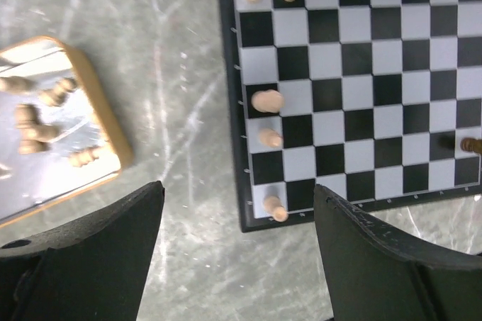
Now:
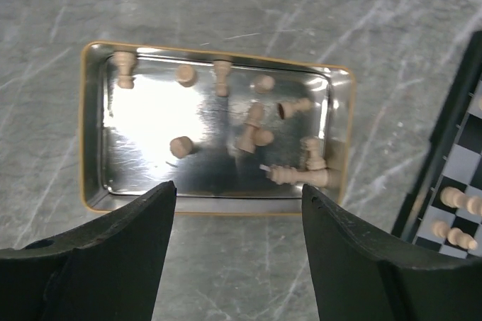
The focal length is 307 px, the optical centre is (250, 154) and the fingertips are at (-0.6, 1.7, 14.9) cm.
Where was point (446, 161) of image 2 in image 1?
[240, 69]
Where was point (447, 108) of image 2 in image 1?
[223, 16]
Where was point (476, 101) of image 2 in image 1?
out of view
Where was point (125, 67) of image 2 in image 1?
out of view
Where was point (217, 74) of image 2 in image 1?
out of view
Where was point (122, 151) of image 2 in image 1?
out of view
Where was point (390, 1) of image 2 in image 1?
out of view
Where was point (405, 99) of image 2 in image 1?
[174, 29]
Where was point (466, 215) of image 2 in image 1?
[291, 111]
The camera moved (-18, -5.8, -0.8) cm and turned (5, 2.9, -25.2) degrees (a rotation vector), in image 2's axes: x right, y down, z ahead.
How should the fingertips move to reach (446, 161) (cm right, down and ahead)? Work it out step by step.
In image 1: (240, 69)
Lens distortion: small
Corrected for the turn = (240, 69) rotated by (-5, -2.9, 25.2) degrees = (256, 97)
Parallax in x = 256 - 446 = -190 px
Pixels from centre = 256 - 250 = 6 px
Depth = (focal length * move right - pixels from centre * move ahead) / parallax = (307 * (-18) - 6 * (-0.8)) / (-190) = (-5526 - (-4.8)) / (-190) = -5521.2 / (-190) = 29.1 cm
Right of the camera ≈ 18.8 cm
Down from the camera ≈ 0.6 cm
From the fingertips = (right, down, depth) - fingertips = (18.8, 0.6, 29.1) - (-0.6, 1.7, 14.9) = (19.4, -1.1, 14.2) cm
Between the fingers? no
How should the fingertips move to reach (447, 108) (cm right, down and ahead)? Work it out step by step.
In image 1: (223, 16)
Lens distortion: small
Corrected for the turn = (223, 16) rotated by (-5, -2.9, 25.2) degrees = (263, 44)
Parallax in x = 263 - 447 = -184 px
Pixels from centre = 263 - 250 = 13 px
Depth = (focal length * move right - pixels from centre * move ahead) / parallax = (307 * (-18) - 13 * (-0.8)) / (-184) = (-5526 - (-10.4)) / (-184) = -5515.6 / (-184) = 30.0 cm
Right of the camera ≈ 19.5 cm
Down from the camera ≈ -4.6 cm
From the fingertips = (right, down, depth) - fingertips = (19.5, -4.6, 30.0) - (-0.6, 1.7, 14.9) = (20.1, -6.3, 15.1) cm
Between the fingers? no
